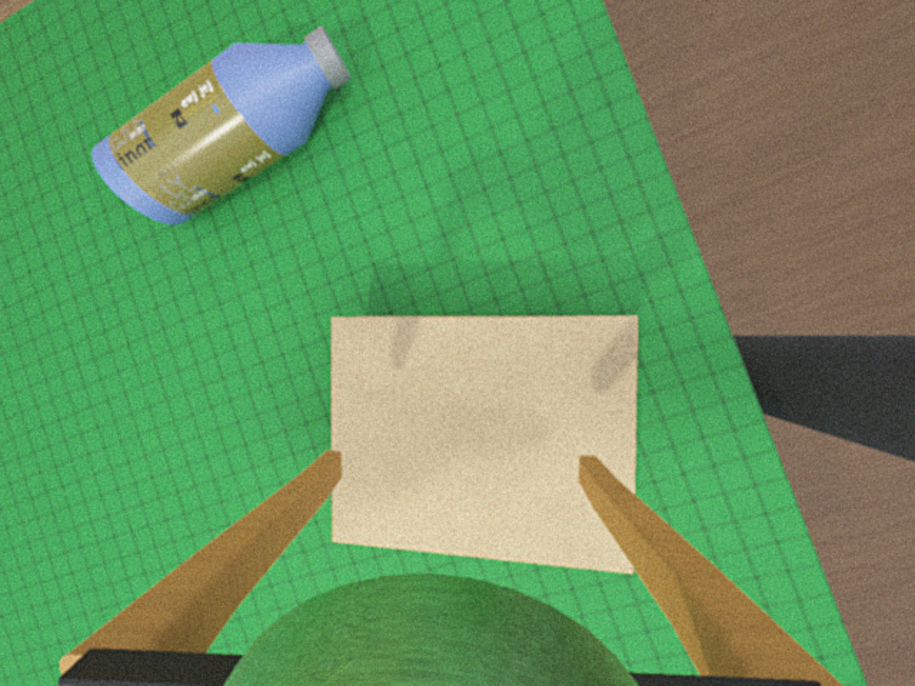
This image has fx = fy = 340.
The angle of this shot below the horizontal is 81°.
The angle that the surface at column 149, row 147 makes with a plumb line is 71°.
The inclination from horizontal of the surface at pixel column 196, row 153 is 48°.
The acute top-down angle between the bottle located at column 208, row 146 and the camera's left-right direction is 27°.
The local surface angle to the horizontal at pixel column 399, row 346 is 0°.
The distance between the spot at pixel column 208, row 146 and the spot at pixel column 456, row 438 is 24.3 cm.
